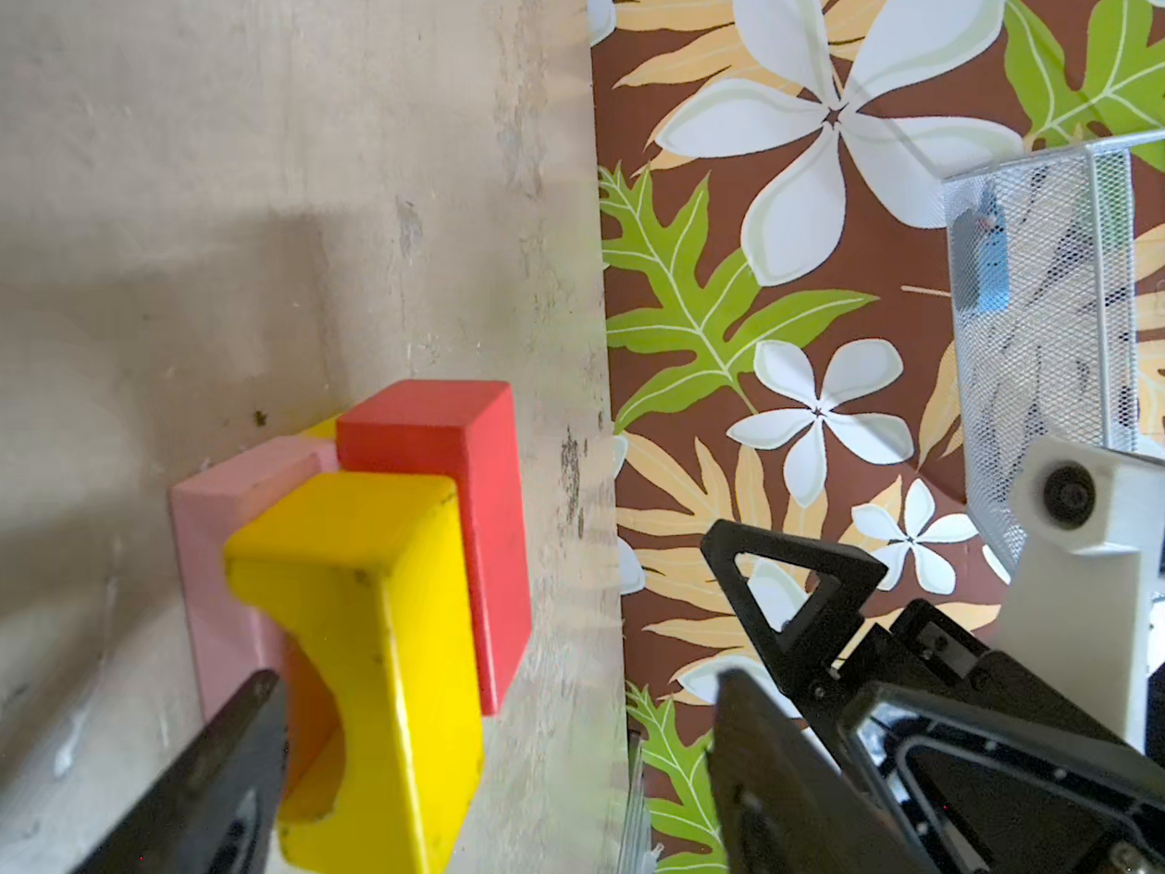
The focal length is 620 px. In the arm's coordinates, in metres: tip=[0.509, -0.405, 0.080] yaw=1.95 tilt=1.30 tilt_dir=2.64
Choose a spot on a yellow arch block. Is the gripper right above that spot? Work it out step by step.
Yellow arch block: pixel (376, 673)
Going straight down, the gripper lands at: (420, 706)
Error right in the picture ~ -0.009 m
Error up in the picture ~ 0.007 m
Picture right, in the arm's axes = (cos(yaw), sin(yaw)) = (cos(1.95), sin(1.95)) = (-0.370, 0.929)
Picture up, in the arm's axes = (-sin(yaw), cos(yaw)) = (-0.929, -0.370)
Move = error right * picture right + error up * picture up = -0.009 * (-0.370, 0.929) + 0.007 * (-0.929, -0.370) = (-0.003, -0.011) m
New position = tip + move = (0.509, -0.405) + (-0.003, -0.011) = (0.506, -0.416) m
Length of the move = sqrt((-0.003)**2 + (-0.011)**2) = 0.011 m
Lined up (within 0.02 m)? 0.011 < 0.02, so yes
